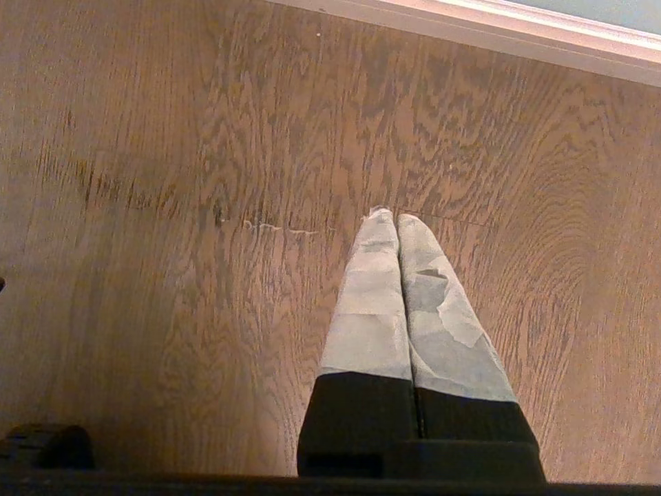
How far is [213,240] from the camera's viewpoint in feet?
1.908

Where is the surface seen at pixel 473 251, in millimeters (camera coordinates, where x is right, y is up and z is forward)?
(190, -5, 576)

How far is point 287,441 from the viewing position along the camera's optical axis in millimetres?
593

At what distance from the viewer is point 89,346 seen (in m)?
0.592

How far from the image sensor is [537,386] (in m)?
0.586

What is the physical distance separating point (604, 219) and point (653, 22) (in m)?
0.238

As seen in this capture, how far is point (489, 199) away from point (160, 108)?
17.32 inches

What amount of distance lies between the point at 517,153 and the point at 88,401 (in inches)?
25.63

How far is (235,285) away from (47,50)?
0.378 m

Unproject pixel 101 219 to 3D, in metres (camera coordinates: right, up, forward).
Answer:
(-0.292, 0.037, 0.583)

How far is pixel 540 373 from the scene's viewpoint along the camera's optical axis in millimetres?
585

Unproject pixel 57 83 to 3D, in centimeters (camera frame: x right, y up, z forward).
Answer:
(-34.3, 20.9, 57.6)

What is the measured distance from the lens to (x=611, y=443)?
0.591m

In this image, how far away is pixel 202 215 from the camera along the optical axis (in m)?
0.580

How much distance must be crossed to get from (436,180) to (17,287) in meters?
0.560

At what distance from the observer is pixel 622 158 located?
1.858ft

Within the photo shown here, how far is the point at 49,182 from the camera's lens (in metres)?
0.582

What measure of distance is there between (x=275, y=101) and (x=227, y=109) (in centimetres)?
6.1
